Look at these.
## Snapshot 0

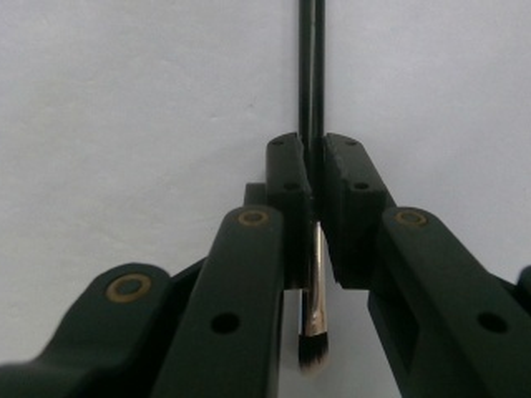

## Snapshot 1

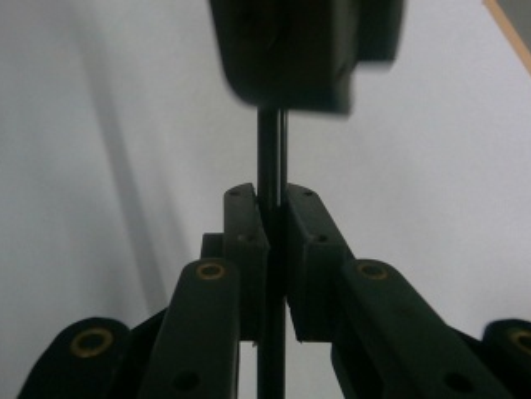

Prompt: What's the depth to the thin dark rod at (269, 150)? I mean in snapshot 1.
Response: ~96 mm

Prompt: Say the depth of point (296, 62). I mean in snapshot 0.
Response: ~107 mm

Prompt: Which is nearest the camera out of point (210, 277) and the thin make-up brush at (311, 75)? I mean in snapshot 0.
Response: Point (210, 277)

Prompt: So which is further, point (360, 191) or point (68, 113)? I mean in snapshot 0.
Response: Point (68, 113)

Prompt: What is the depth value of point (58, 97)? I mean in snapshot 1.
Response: ~143 mm

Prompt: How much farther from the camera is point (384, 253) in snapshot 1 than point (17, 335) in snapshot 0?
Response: 79 mm

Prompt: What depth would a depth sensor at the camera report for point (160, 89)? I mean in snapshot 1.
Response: ~167 mm

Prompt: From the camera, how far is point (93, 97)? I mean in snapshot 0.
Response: ~108 mm

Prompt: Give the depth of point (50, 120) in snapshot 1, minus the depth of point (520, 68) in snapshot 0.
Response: 30 mm

